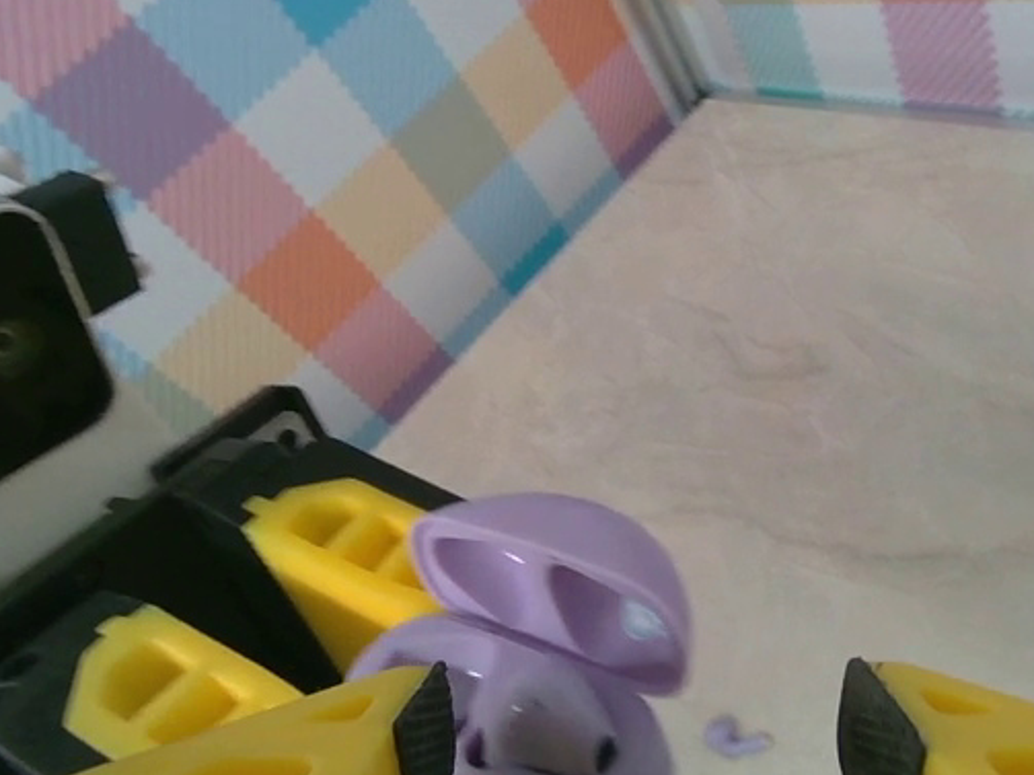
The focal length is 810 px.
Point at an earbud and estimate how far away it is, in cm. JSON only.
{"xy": [539, 718], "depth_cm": 9.7}
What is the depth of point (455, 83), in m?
0.71
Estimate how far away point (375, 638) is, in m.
0.13
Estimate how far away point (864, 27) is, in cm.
64.8
